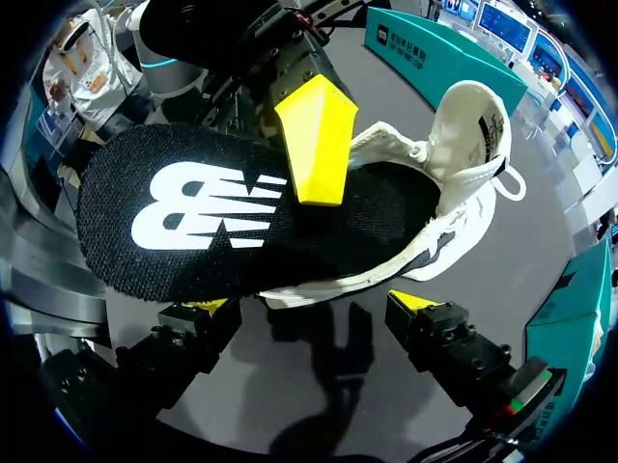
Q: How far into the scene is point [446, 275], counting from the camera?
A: 18.7 cm.
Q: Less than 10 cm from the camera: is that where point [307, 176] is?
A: Yes.
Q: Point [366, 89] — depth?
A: 31.5 cm.
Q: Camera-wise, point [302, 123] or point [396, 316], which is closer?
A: Point [302, 123].
